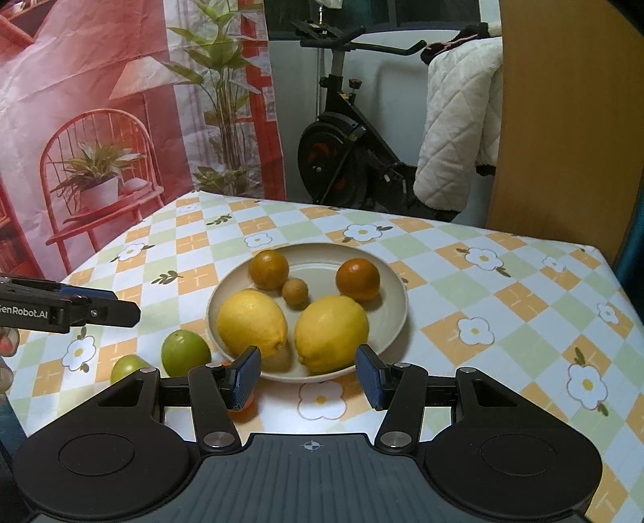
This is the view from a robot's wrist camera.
(1) Check if pixel (114, 318) is closer to camera than pixel (304, 174). True or false?
Solution: True.
(2) Say how far pixel (114, 318) is from pixel (351, 88). I need it in centimetres. Digits only.
Solution: 128.9
(3) How far is pixel (304, 174) away from pixel (245, 454) (centimetres)? Digits only.
Solution: 155.1
(4) Not the pixel distance, the real one: how far is pixel (253, 363) from pixel (264, 234) (centimetres)? Digits only.
Solution: 35.6
(5) depth check: pixel (264, 234) vs pixel (332, 310), which is farther
Solution: pixel (264, 234)
(6) Range to pixel (253, 363) (centimetres)? Digits only.
Solution: 12.3
(7) Nearer to camera: pixel (351, 88), or pixel (245, 454)?
Solution: pixel (245, 454)
